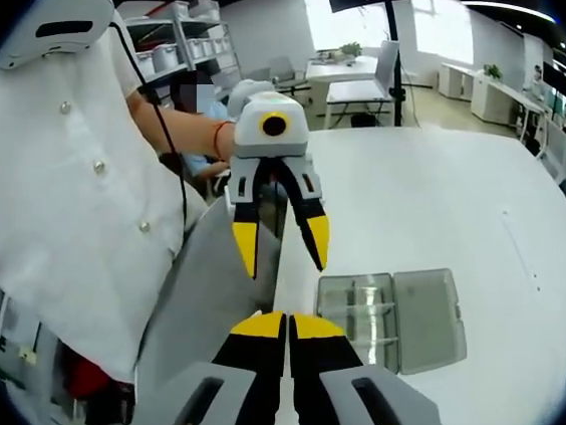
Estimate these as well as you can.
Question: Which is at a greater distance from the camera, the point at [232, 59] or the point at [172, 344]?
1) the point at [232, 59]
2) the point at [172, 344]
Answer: 1) the point at [232, 59]

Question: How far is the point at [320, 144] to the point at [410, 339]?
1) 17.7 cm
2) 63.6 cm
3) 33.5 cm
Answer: 2) 63.6 cm

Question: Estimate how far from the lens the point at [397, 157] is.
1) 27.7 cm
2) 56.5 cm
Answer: 2) 56.5 cm

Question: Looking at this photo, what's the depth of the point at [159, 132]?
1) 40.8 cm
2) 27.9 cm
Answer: 2) 27.9 cm

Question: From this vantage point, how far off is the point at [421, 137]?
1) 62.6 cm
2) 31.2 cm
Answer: 1) 62.6 cm

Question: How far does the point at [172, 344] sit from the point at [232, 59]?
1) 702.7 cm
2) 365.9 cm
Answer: 2) 365.9 cm

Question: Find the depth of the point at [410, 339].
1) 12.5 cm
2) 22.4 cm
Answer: 2) 22.4 cm

